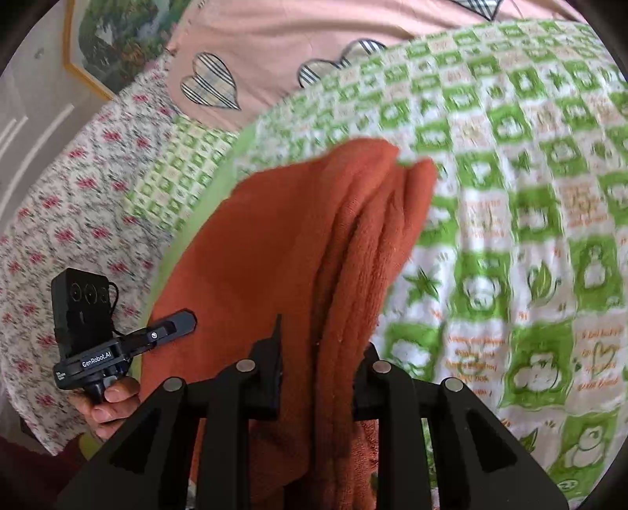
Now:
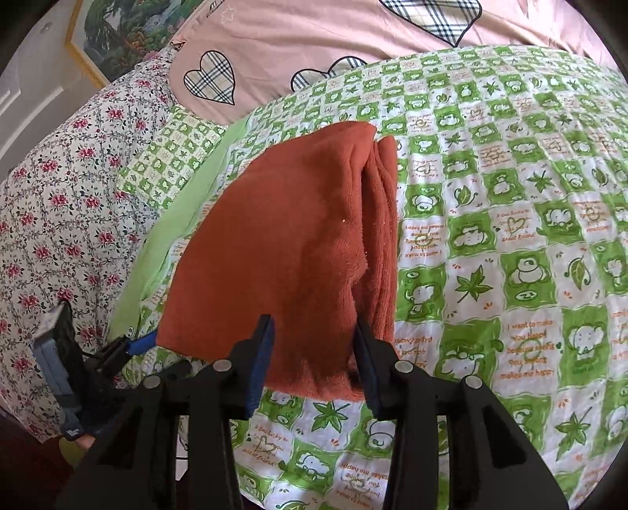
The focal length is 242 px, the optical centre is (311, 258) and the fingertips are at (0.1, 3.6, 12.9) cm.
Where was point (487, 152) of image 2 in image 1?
[573, 194]
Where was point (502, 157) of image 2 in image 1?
[595, 210]
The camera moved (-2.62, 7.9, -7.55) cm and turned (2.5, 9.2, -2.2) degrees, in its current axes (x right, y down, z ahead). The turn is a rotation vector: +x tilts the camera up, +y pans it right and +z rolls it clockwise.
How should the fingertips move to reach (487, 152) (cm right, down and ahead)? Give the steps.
Same point in image 1: (573, 194)
Lens distortion: too large to triangulate
Depth ≈ 18.2 cm
Right of the camera ≈ 18.2 cm
Down from the camera ≈ -11.0 cm
Offset = (right, down, depth) − fingertips = (18.2, -11.0, 18.2) − (0.1, 3.6, 12.9) = (18.1, -14.6, 5.3) cm
Between the fingers? no
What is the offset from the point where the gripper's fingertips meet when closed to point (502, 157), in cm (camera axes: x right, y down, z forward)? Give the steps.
Same point in image 1: (595, 210)
Lens distortion: too large to triangulate
Depth ≈ 16.6 cm
Right of the camera ≈ 18.7 cm
Down from the camera ≈ -9.9 cm
Offset = (right, down, depth) − fingertips = (18.7, -9.9, 16.6) − (0.1, 3.6, 12.9) = (18.6, -13.5, 3.7) cm
Between the fingers? no
